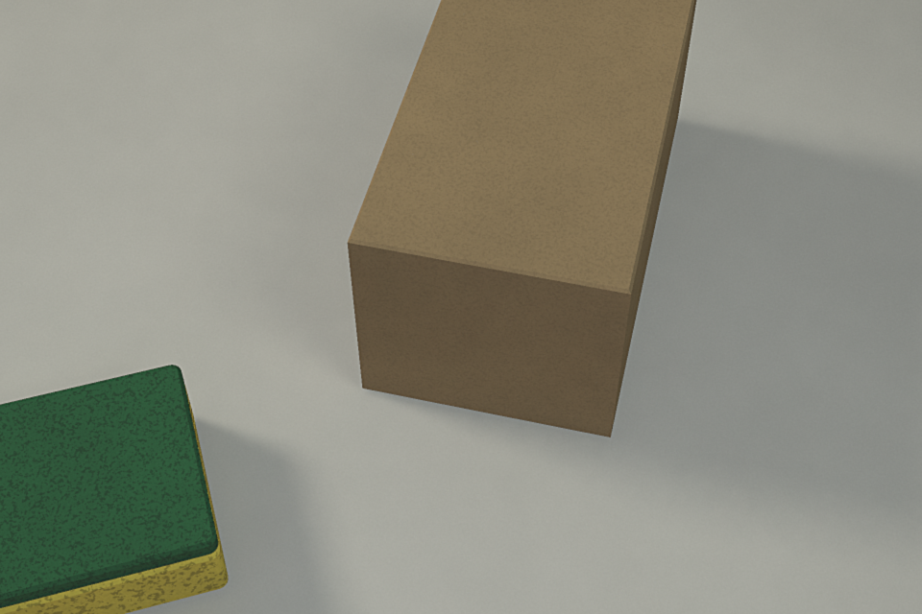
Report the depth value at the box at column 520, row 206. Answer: 0.375m.
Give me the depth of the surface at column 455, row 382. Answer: 0.406m.
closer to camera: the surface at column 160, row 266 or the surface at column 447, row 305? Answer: The surface at column 447, row 305.
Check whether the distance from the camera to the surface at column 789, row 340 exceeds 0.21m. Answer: Yes.
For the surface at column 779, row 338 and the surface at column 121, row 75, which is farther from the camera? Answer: The surface at column 121, row 75.
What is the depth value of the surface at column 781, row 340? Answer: 0.432m.
